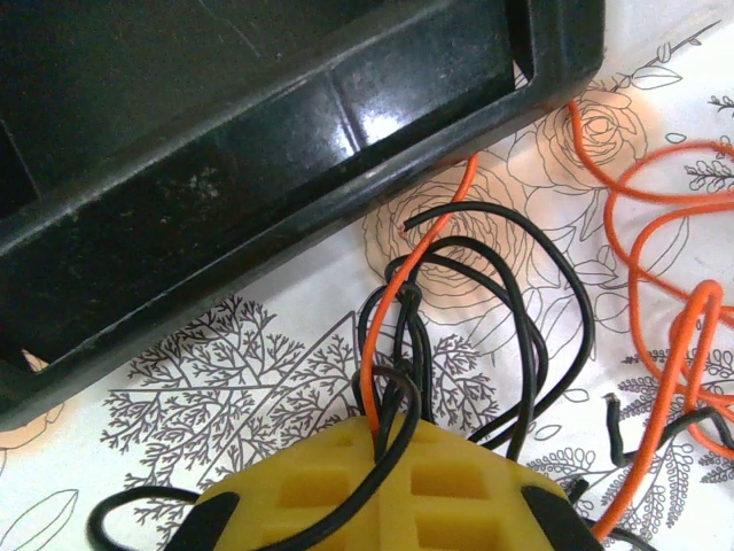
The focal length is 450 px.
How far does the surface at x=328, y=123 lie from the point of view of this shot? 66 millimetres.
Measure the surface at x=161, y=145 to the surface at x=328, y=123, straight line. 24 millimetres.
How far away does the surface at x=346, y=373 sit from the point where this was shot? 99 millimetres.
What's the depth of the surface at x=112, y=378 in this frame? 100 millimetres.
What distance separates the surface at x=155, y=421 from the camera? 98 millimetres.
